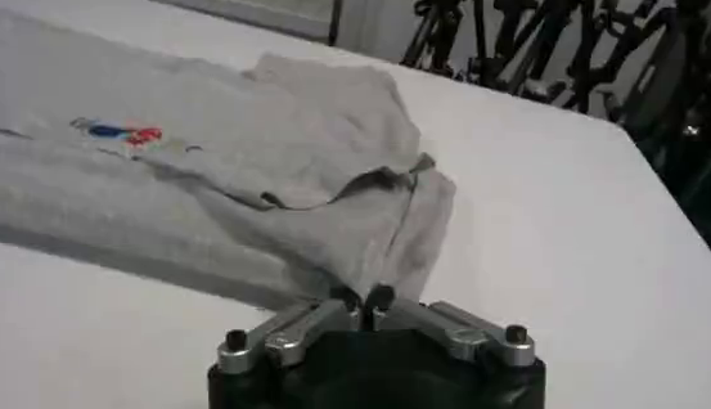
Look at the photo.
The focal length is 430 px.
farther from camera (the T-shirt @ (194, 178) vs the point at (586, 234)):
point at (586, 234)
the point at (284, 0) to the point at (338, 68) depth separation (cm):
53
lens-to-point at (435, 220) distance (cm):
34
